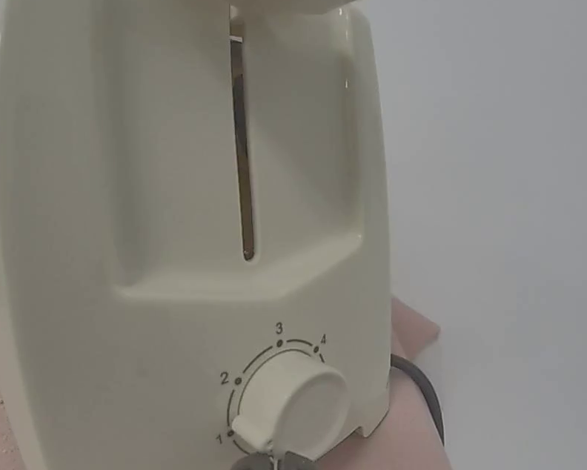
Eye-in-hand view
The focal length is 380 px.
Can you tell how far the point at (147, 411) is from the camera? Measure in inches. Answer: Around 3.0 inches.
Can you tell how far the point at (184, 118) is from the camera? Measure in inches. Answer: Around 3.3 inches.
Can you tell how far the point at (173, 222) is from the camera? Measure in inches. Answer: Around 3.3 inches.
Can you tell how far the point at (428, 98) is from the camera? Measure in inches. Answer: Around 12.7 inches.
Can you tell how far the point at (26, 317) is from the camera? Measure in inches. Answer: Around 2.4 inches.
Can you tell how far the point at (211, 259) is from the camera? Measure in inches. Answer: Around 3.6 inches.
